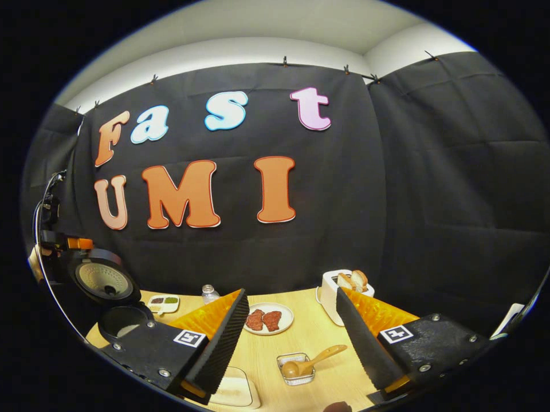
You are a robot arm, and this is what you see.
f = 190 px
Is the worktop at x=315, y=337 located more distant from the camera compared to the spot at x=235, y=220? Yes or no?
no
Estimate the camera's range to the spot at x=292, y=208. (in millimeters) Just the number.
713
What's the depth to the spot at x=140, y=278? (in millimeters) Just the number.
662
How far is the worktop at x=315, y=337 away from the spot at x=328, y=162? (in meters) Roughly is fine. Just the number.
0.72
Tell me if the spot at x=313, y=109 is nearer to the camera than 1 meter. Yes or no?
yes
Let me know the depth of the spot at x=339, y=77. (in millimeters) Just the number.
692
